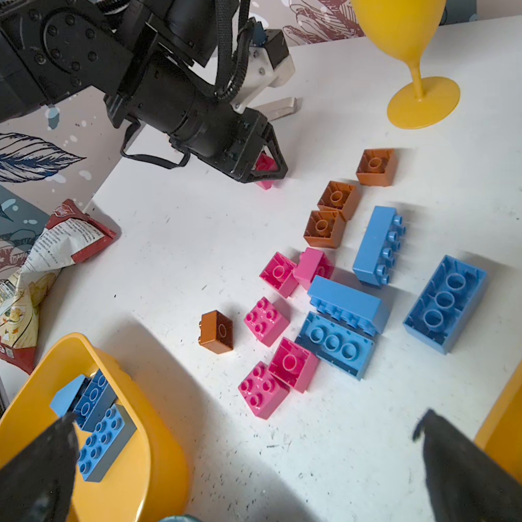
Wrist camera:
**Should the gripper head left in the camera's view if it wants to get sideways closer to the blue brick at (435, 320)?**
no

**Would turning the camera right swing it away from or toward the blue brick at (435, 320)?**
toward

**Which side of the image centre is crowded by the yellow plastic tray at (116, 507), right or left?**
left

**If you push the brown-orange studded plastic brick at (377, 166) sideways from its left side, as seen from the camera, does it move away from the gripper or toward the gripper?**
away from the gripper

